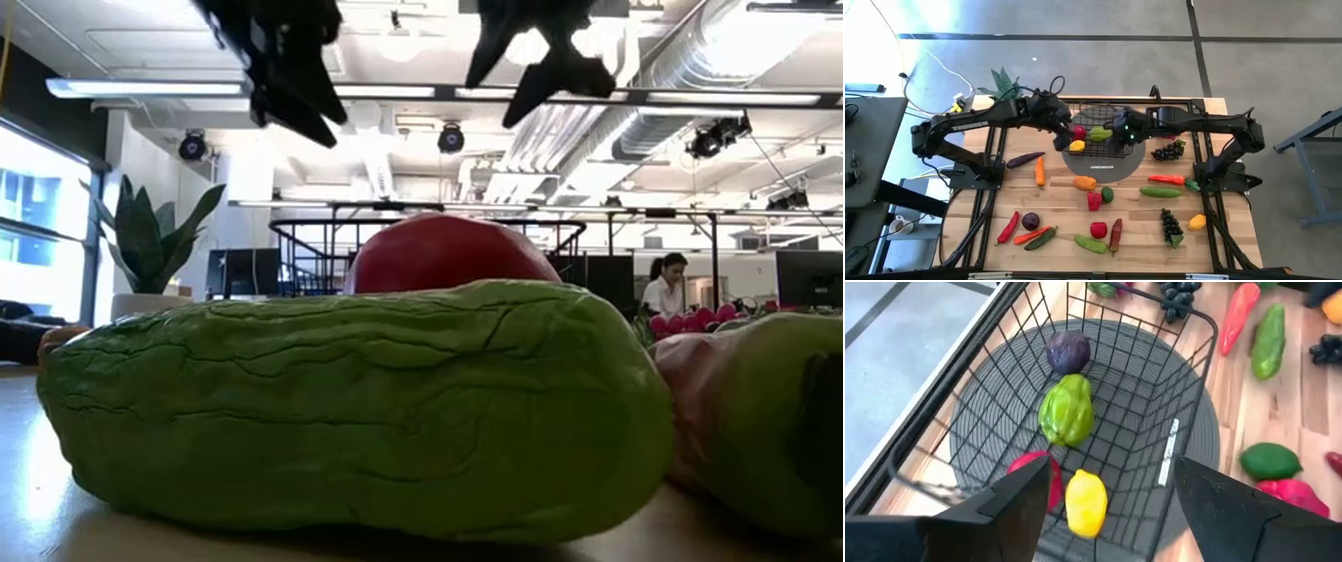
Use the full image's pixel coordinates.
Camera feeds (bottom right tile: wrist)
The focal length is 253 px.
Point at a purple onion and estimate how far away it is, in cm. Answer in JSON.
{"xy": [1068, 351], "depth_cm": 32.9}
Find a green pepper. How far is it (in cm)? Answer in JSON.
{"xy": [1068, 411], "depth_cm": 28.9}
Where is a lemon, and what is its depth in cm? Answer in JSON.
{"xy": [1087, 504], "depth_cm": 26.5}
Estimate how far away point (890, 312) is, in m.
1.51
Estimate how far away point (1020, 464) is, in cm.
26.1
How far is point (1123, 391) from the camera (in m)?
0.37
